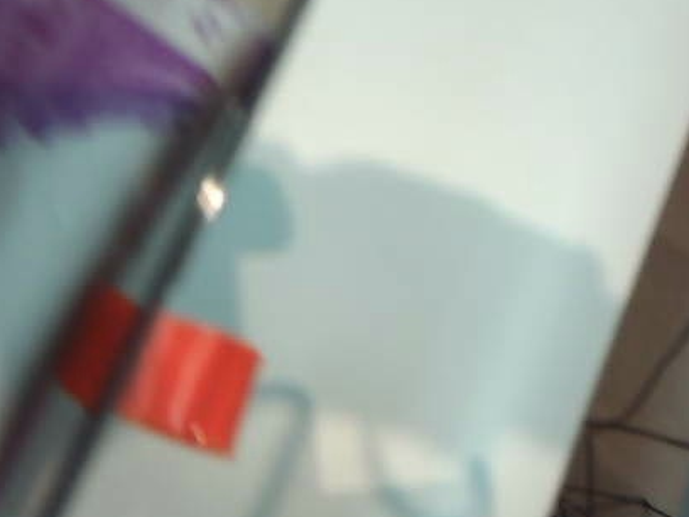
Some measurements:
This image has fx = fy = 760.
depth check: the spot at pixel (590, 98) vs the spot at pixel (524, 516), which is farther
The spot at pixel (590, 98).
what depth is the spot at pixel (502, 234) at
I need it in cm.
26.7 centimeters.
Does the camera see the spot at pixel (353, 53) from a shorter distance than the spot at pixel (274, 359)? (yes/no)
No.
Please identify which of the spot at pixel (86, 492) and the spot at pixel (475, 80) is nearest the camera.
The spot at pixel (86, 492).
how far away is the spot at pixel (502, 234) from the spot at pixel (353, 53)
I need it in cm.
8.2 centimeters.
